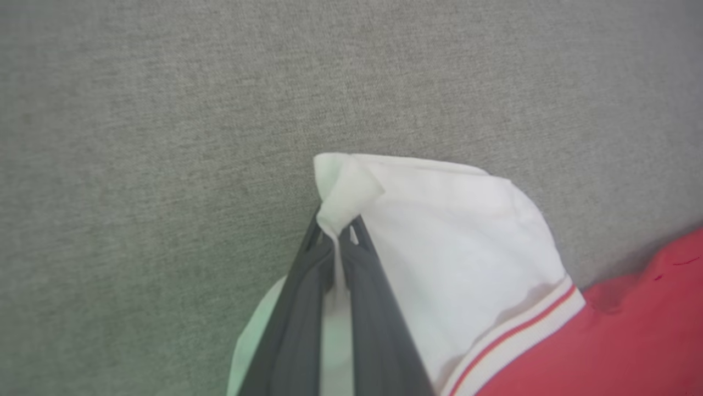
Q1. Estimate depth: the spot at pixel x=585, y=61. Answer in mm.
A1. About 160 mm

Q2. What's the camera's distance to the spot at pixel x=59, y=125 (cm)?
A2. About 9.9 cm

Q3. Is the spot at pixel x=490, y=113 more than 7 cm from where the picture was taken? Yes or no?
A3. Yes

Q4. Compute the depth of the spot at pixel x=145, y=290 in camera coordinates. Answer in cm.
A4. About 9.9 cm

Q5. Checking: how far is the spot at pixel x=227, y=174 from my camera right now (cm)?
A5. About 10.9 cm

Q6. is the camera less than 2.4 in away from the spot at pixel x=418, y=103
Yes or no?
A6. No

